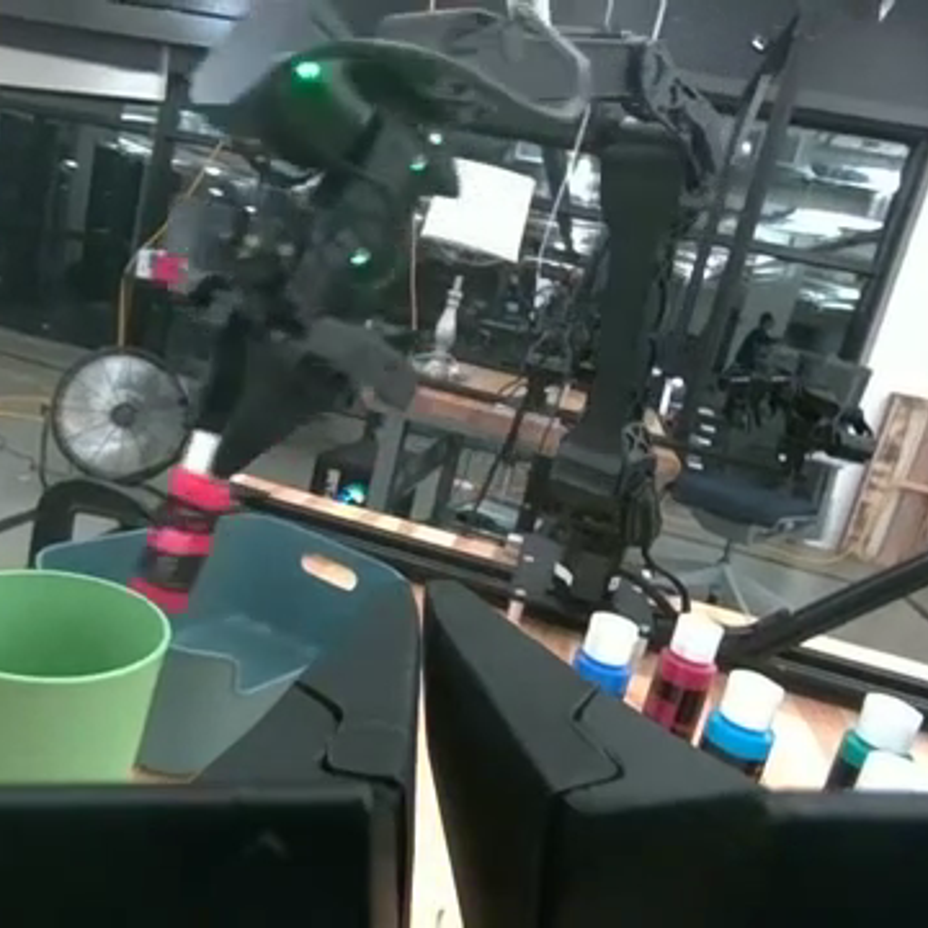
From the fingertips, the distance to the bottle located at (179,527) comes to 36 cm.
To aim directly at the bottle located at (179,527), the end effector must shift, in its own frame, down.
